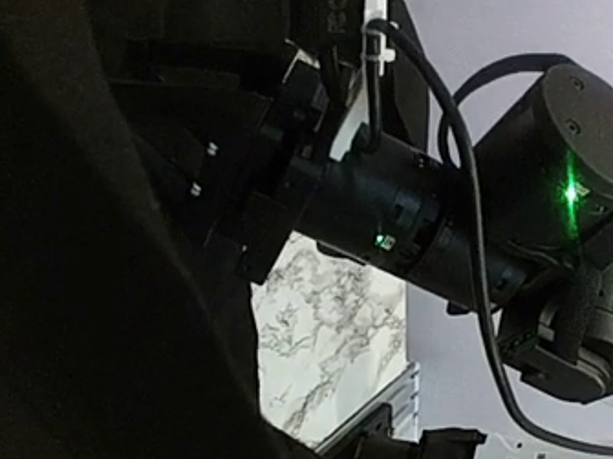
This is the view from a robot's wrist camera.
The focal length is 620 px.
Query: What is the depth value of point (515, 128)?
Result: 20.7 cm
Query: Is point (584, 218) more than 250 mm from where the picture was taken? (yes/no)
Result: No
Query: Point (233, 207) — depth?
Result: 24.2 cm
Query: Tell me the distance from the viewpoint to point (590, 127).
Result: 19.4 cm
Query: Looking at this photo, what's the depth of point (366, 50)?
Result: 21.5 cm
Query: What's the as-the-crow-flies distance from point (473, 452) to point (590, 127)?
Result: 41.1 cm
